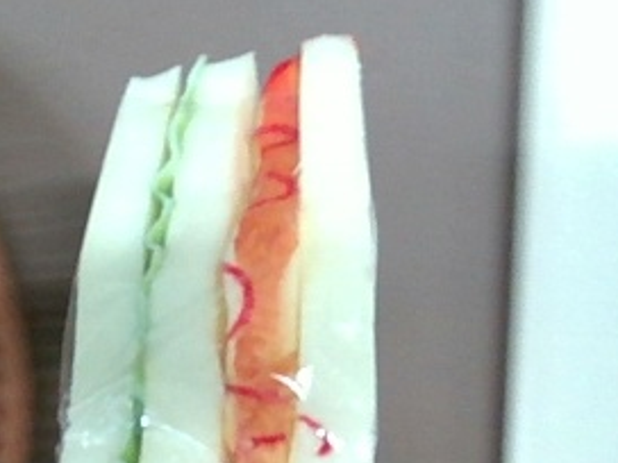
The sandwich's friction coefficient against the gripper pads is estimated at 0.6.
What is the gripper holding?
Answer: Nothing that can be seen.
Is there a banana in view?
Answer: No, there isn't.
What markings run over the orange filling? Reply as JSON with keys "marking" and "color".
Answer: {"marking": "thin curved lines", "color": "red"}
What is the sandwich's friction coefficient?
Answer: The sandwich's friction coefficient is estimated at 0.6.
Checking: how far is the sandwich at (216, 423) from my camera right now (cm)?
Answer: 12.6cm
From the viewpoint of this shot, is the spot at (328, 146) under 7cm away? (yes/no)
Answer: No
